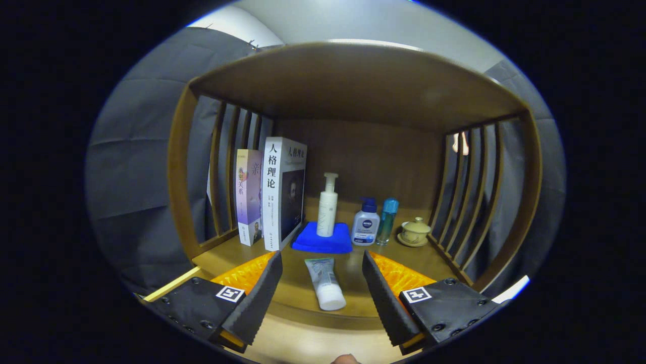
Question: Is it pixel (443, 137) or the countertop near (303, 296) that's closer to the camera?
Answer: The countertop near (303, 296)

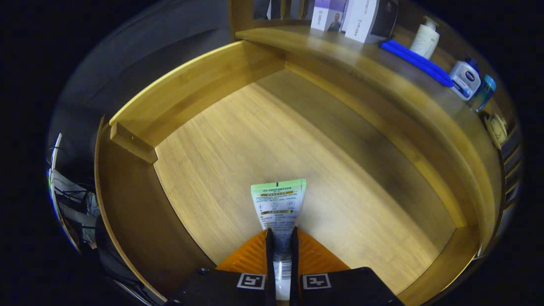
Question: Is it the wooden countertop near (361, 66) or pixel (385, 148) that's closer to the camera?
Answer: The wooden countertop near (361, 66)

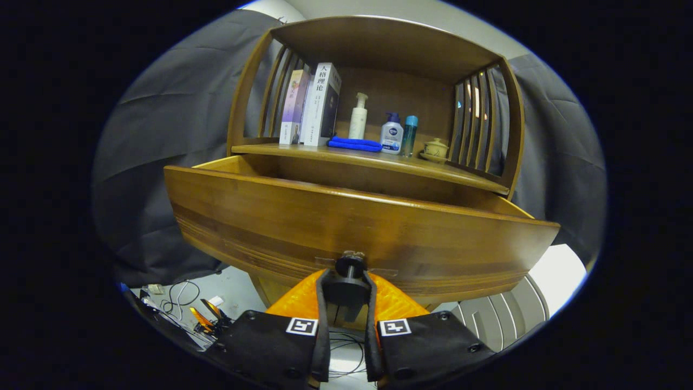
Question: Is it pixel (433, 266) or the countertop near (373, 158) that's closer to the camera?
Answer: Pixel (433, 266)

